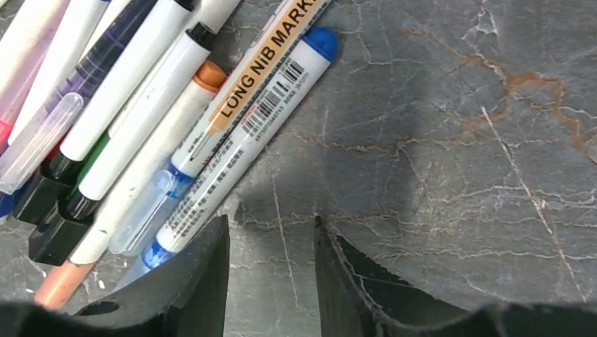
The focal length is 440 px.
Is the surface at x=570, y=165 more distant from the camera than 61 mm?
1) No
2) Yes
2
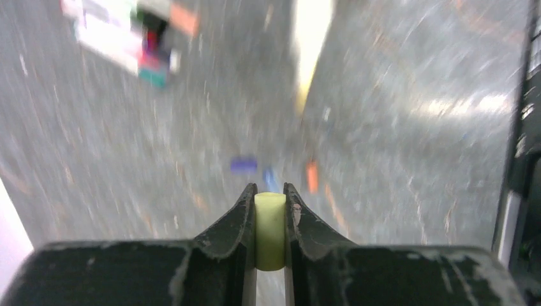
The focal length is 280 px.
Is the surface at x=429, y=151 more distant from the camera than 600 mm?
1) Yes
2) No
2
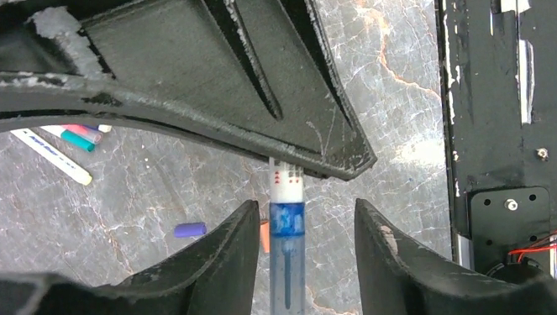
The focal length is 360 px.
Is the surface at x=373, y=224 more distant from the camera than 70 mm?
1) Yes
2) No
1
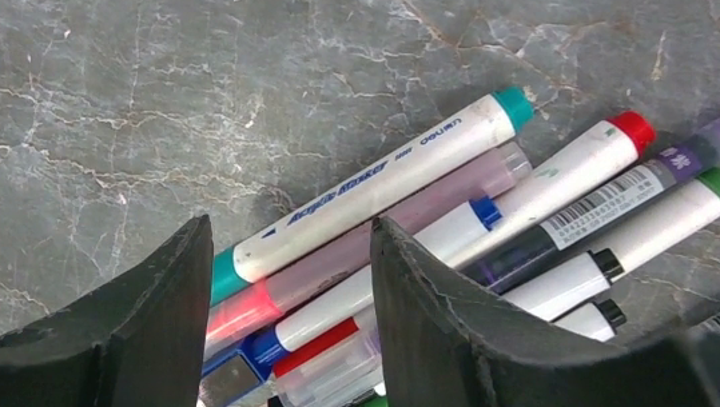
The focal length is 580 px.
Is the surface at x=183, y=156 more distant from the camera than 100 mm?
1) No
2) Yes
2
